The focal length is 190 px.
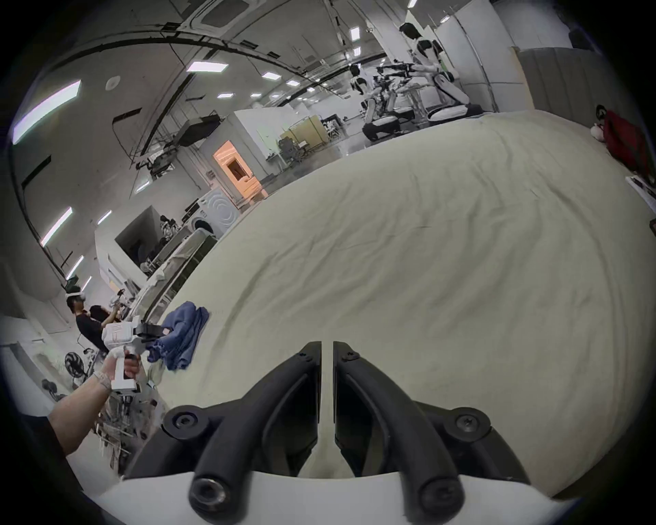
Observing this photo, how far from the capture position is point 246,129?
5.338 m

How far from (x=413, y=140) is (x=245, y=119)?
288.67 inches

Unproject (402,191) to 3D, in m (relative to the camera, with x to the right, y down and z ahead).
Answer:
(0.152, -0.146, 0.363)

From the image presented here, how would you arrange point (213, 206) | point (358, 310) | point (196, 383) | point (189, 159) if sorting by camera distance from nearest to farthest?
point (358, 310) → point (196, 383) → point (213, 206) → point (189, 159)

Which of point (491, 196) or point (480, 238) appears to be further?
point (491, 196)

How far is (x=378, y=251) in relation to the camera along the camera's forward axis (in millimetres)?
272

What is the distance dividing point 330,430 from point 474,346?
0.477 feet

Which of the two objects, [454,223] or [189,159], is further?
[189,159]

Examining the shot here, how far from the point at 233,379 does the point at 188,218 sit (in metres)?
3.014

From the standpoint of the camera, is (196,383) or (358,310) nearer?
(358,310)

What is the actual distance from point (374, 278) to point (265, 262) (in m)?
0.287

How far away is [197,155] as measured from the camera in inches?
227.99

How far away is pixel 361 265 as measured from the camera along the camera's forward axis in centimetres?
26.9

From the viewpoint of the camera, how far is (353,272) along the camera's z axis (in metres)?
0.267

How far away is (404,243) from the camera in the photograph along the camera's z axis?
0.843ft

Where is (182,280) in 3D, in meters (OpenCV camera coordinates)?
(-1.372, 0.166, 1.487)

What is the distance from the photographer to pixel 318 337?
215 mm

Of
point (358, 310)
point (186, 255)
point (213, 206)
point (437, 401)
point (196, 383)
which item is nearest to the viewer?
point (437, 401)

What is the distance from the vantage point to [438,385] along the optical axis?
119 mm

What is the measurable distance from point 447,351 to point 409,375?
38 millimetres

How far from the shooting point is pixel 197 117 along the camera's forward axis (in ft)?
15.142

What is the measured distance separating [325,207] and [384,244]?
27.0cm

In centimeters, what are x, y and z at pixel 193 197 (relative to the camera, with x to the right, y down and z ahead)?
(-531.4, -257.6, 616.5)
